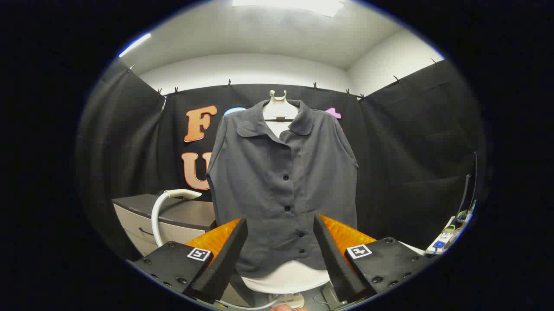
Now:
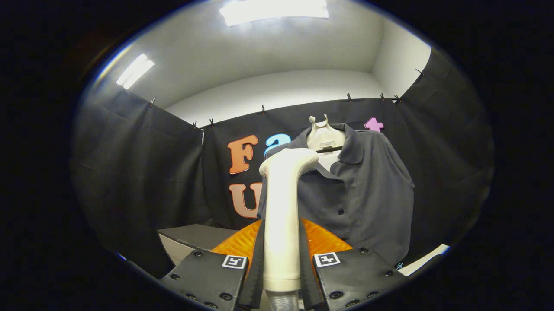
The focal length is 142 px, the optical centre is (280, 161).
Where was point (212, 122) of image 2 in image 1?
[176, 90]
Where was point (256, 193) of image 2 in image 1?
[207, 162]
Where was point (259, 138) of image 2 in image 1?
[219, 109]
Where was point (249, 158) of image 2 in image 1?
[205, 127]
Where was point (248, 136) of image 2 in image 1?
[208, 106]
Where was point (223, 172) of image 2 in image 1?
[178, 140]
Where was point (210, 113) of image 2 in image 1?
[177, 82]
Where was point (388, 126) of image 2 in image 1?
[346, 118]
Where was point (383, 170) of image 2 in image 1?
[329, 146]
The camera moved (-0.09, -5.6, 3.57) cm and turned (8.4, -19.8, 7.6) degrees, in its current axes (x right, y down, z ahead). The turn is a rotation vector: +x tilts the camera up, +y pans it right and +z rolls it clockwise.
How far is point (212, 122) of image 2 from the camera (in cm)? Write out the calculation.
Match in image 1: (176, 90)
Lens distortion: too large to triangulate
Depth ≈ 140.5 cm
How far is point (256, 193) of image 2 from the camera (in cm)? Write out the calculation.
Match in image 1: (207, 162)
Lens distortion: too large to triangulate
Depth ≈ 105.1 cm
